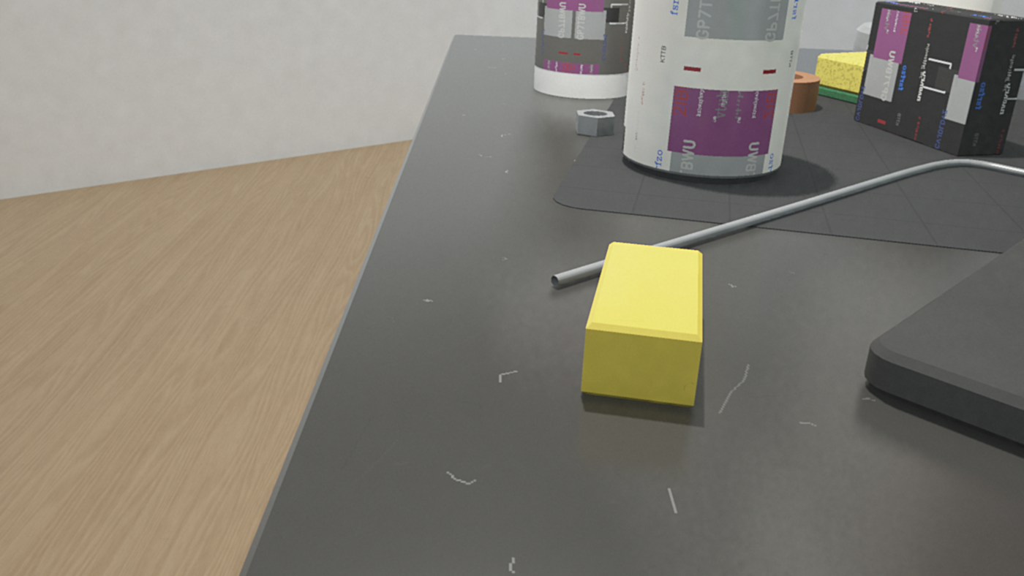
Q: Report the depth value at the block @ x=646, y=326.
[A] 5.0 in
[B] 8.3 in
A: B
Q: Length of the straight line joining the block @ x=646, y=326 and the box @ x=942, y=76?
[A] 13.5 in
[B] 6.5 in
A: A
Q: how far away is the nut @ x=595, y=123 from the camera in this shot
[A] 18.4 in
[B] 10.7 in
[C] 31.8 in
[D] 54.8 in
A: A
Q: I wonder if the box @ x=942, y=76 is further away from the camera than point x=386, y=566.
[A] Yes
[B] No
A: A
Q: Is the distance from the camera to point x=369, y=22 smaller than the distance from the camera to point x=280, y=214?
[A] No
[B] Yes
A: A
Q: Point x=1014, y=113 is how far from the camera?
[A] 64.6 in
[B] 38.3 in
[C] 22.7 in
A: C
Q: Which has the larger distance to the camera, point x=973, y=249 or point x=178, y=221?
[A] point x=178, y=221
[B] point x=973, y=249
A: A
